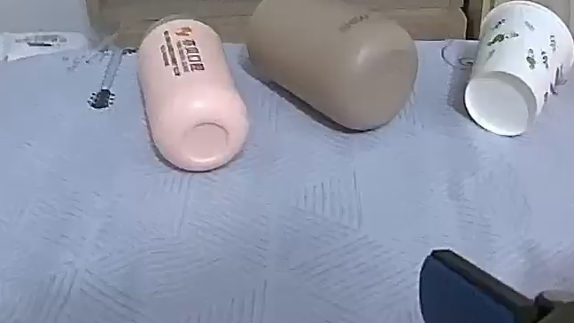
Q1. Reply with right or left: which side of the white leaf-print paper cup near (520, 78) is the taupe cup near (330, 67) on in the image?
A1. left

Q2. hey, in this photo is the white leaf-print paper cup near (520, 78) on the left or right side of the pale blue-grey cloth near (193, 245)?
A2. right

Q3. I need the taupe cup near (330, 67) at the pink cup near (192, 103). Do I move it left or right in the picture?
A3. left

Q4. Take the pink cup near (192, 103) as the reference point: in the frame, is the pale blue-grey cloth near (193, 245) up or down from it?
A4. down

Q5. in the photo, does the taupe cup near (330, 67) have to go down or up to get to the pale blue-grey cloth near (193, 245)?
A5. down

